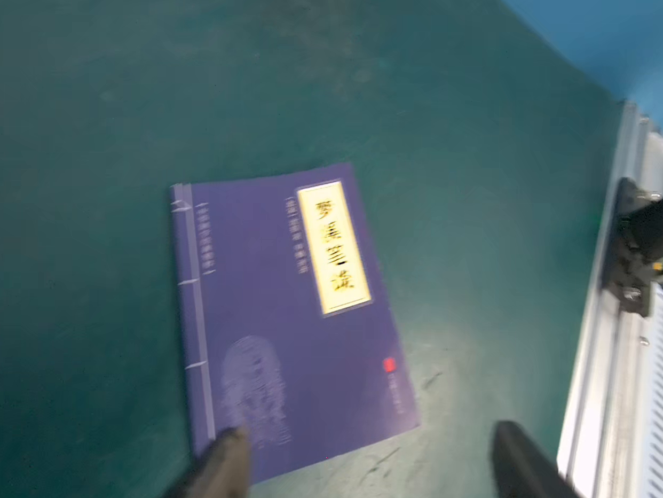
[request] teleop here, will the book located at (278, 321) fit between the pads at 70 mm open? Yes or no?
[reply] no
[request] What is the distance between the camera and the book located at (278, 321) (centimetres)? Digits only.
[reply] 23.3
